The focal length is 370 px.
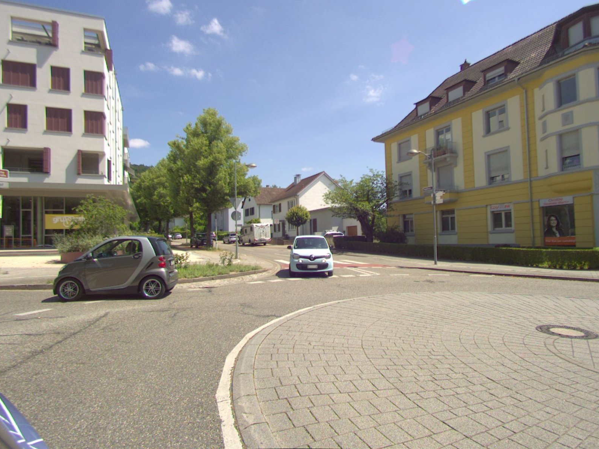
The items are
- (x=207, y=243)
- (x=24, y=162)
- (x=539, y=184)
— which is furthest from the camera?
(x=207, y=243)

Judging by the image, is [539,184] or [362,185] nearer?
[539,184]

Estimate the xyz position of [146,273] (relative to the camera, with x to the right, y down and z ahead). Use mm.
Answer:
(-3661, 1145, 8982)

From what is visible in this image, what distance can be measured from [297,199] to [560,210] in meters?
33.3

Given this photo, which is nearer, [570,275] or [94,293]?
[94,293]

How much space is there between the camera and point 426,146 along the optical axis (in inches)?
1216

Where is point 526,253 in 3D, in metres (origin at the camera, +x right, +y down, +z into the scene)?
(10.42, 1.30, 17.06)

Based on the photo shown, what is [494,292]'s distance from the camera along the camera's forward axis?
9.63 m

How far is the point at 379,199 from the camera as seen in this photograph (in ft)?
96.4

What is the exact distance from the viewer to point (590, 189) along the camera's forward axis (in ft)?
65.1

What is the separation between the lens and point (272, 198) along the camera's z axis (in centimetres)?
7360

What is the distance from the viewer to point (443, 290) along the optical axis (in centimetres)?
982

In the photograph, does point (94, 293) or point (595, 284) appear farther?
point (595, 284)

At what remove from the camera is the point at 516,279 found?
12.9 meters

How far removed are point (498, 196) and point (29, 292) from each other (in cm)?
2556

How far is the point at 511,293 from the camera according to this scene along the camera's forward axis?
938 centimetres

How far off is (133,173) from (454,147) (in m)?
37.3

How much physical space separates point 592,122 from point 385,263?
1278 centimetres

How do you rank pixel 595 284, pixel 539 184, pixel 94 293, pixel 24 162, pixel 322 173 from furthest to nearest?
1. pixel 322 173
2. pixel 24 162
3. pixel 539 184
4. pixel 595 284
5. pixel 94 293

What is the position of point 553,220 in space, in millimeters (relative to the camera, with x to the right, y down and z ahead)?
(14924, -208, 21897)

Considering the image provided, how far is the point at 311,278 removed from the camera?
1394 centimetres

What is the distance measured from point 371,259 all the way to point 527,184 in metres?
10.6

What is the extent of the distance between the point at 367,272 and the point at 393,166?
21035 millimetres
